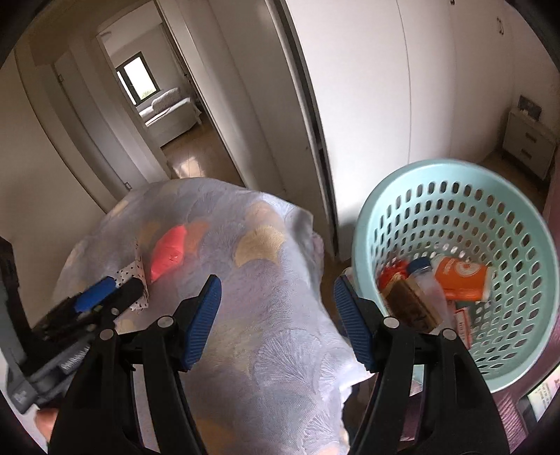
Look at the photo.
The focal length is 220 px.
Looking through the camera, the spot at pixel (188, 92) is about one hundred thirty-nine inches away.
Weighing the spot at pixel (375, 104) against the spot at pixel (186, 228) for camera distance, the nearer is the spot at pixel (186, 228).
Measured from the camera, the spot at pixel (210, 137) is one hundred four inches away.
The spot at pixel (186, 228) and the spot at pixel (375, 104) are twenty-one inches apart.
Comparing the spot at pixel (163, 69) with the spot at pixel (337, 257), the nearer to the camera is the spot at pixel (337, 257).
